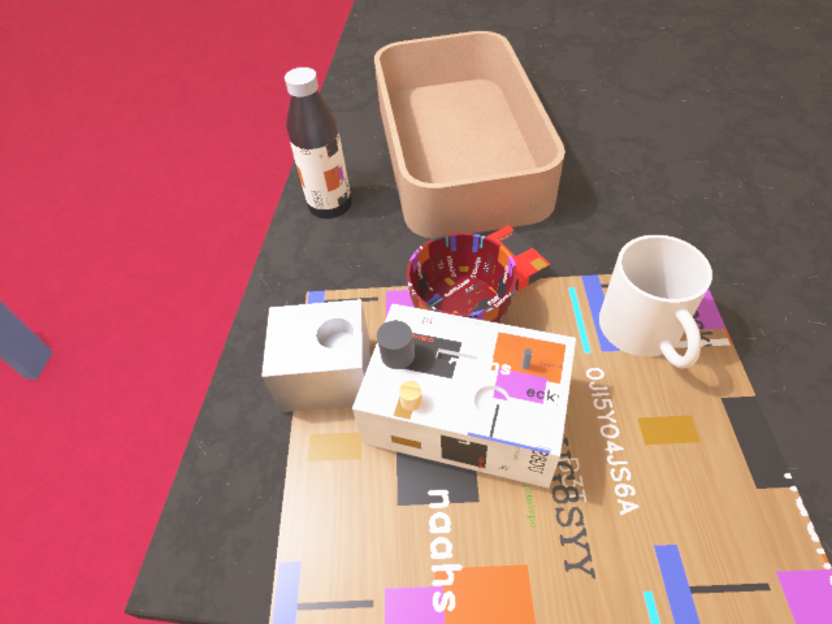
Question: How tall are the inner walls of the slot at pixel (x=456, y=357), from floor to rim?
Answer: 0.5 centimeters

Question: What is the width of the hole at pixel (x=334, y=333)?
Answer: 3.3 centimeters

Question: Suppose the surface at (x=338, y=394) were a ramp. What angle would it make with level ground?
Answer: 90 deg

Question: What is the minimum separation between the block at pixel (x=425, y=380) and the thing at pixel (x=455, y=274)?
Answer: 0.5 centimeters

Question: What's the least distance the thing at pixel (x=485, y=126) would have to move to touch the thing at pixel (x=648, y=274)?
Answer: 12.7 centimeters

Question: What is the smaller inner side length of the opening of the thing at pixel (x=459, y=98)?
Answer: 16.4 centimeters

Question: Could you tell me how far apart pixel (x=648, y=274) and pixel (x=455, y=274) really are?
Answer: 18.8 centimeters

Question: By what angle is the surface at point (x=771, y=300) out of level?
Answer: 0 deg

